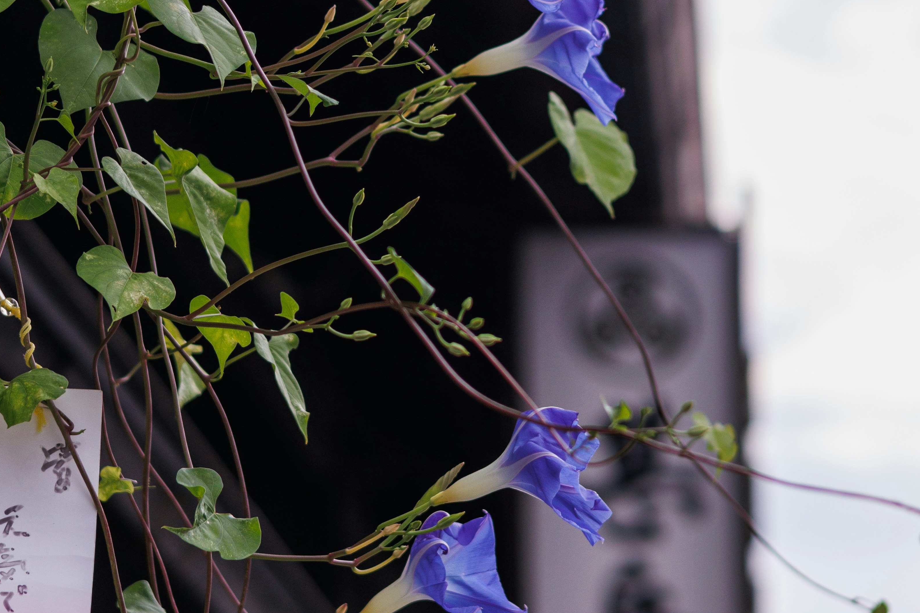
### Range to the pink paper tag at pixel (34, 556)? Give it in cm. Leave out the unit.
91.3

### Range to the purple trumpet-shaped flower at pixel (452, 578)? Give it in cm. Leave out the unit.
92.6

### Estimate the true distance between the pink paper tag at pixel (34, 556) and the purple trumpet-shaped flower at pixel (452, 578). Give it in cm. Leave out the unit.
19.3

